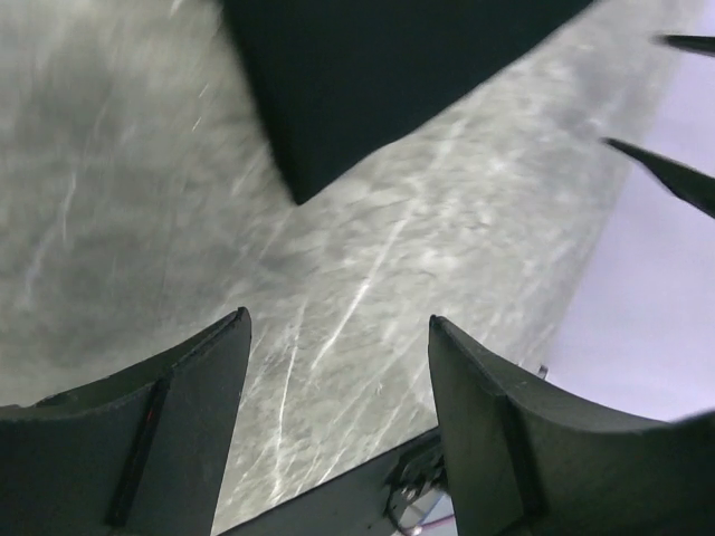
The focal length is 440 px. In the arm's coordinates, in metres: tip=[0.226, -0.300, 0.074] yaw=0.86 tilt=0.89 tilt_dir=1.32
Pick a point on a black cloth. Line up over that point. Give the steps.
Black cloth: pixel (349, 75)
Going straight down, the gripper lands at: (238, 263)
Offset right in the picture ~ 0.058 m
Offset up in the picture ~ 0.069 m
Picture right, in the arm's axes = (cos(yaw), sin(yaw)) = (cos(0.86), sin(0.86)) = (0.652, 0.758)
Picture up, in the arm's axes = (-sin(yaw), cos(yaw)) = (-0.758, 0.652)
Move = offset right * picture right + offset up * picture up = 0.058 * (0.652, 0.758) + 0.069 * (-0.758, 0.652) = (-0.014, 0.089) m
Goal = tip + move = (0.226, -0.300) + (-0.014, 0.089) = (0.212, -0.211) m
Distance to move = sqrt((-0.014)**2 + 0.089**2) = 0.090 m
Lined up already (within 0.02 m)? 0.090 >= 0.02, so no
